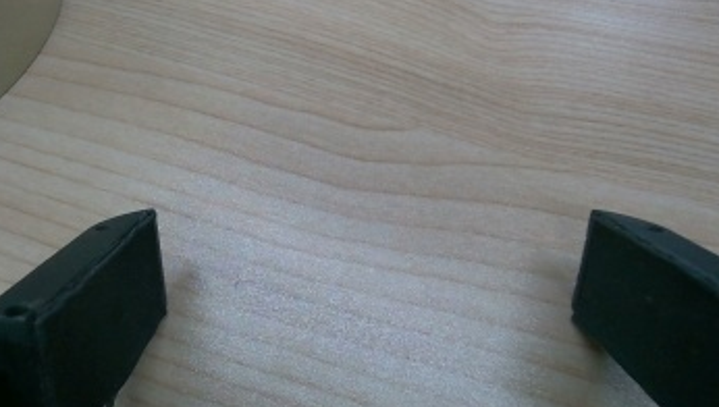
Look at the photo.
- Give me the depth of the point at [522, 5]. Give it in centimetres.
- 14.5 centimetres.
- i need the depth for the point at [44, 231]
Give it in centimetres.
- Somewhere near 10.2 centimetres.
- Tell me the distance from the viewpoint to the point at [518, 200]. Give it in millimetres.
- 113 millimetres or so.
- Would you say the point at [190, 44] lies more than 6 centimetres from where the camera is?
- Yes.
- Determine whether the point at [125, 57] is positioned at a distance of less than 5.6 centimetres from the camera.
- No.
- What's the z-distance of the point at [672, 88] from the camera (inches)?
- The camera is 5.2 inches from the point at [672, 88].
